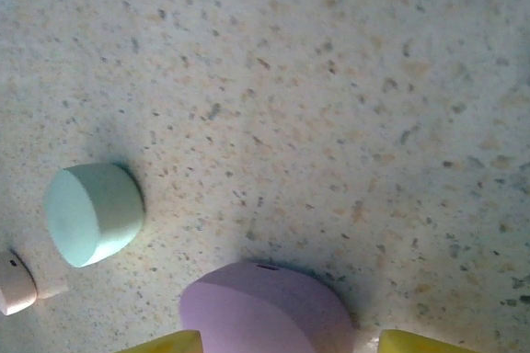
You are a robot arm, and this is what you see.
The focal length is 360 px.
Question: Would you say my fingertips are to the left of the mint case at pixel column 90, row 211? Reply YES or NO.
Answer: NO.

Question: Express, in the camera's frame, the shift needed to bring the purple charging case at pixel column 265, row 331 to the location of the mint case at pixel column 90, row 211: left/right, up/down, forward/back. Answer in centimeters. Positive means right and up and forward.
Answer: [-7.4, 3.3, 4.6]

